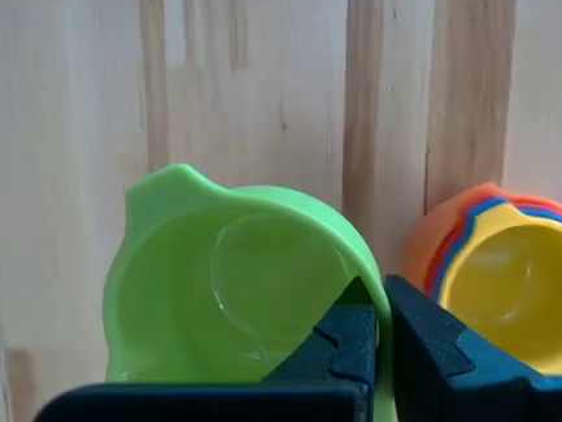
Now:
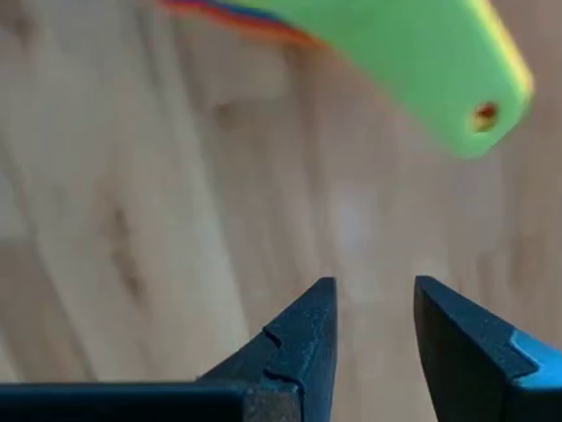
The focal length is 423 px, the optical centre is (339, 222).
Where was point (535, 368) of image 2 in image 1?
on the gripper
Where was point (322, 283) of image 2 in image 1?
on the gripper
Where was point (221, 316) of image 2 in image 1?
out of view
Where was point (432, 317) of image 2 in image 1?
on the gripper
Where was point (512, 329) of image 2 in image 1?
on the gripper
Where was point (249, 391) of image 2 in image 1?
on the gripper
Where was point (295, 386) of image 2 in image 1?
on the gripper
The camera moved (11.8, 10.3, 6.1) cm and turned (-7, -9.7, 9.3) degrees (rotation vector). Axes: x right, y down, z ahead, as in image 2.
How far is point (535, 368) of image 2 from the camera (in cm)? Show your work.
In image 1: it moves with the camera, so can't triangulate
Estimated depth ~ 6.1 cm
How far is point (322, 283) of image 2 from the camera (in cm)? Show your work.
In image 1: it moves with the camera, so can't triangulate
Estimated depth ~ 10.0 cm
